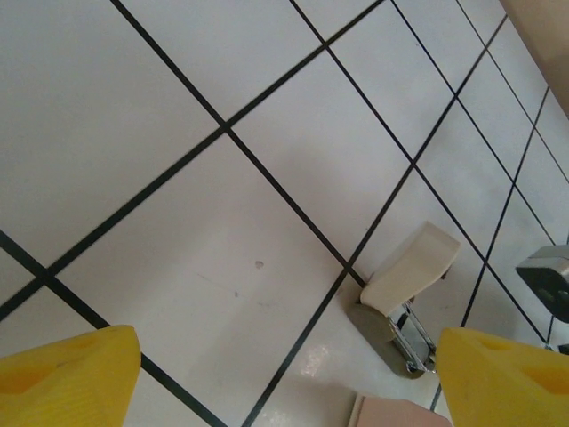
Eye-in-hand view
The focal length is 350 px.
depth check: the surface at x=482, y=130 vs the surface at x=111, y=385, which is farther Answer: The surface at x=482, y=130.
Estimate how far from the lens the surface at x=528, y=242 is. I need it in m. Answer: 0.314 m.
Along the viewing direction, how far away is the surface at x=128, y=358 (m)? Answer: 0.089 m.
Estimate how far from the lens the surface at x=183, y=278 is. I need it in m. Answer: 0.149 m.
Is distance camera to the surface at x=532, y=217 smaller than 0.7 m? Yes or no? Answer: Yes.
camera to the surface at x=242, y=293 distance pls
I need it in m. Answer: 0.161 m.
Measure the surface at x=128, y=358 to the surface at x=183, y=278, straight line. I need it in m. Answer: 0.061 m.
